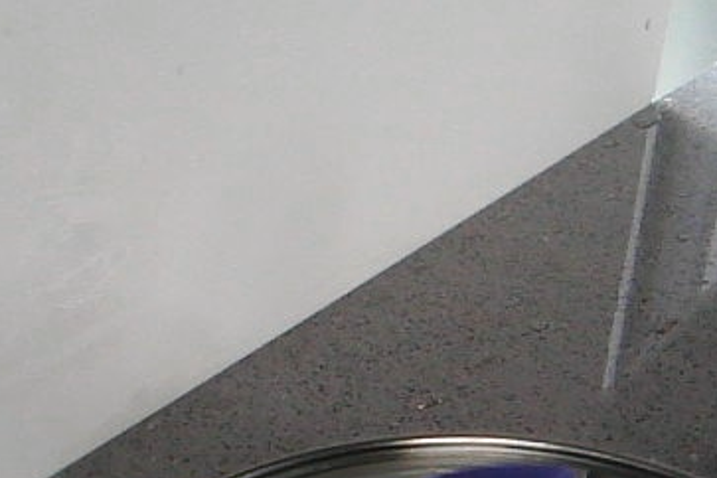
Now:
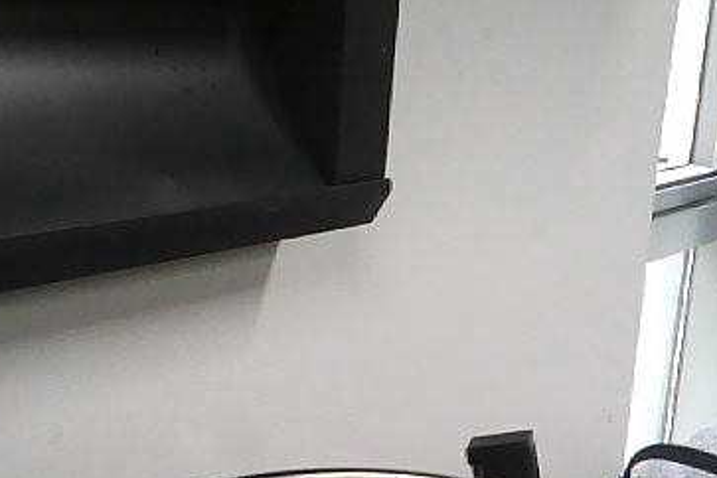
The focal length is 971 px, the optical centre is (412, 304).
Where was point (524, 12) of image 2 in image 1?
out of view
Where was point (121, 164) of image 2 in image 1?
out of view
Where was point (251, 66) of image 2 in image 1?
out of view
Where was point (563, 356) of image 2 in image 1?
out of view
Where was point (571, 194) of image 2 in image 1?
out of view
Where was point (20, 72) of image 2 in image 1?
out of view
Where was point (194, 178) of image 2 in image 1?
out of view
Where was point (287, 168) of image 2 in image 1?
out of view
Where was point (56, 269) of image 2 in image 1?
out of view
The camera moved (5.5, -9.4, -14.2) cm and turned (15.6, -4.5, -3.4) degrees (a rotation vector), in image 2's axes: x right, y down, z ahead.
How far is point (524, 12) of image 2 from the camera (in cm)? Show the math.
Match in image 1: out of view, so can't triangulate
Depth ≈ 59.5 cm
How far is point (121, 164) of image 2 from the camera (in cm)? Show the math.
Match in image 1: out of view, so can't triangulate
Depth ≈ 37.5 cm
